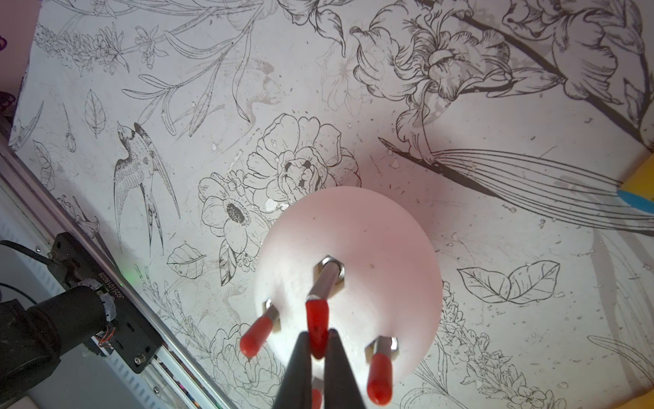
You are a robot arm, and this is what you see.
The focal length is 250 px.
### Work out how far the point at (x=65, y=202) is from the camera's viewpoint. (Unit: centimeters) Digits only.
32.5

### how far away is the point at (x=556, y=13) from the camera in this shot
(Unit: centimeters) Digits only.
16.7

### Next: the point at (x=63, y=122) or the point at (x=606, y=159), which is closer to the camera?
point at (x=606, y=159)

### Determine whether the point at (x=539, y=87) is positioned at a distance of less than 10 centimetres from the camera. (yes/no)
No.

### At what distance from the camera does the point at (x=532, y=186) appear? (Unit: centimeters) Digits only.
18.8

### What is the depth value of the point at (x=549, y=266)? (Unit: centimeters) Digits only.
19.5

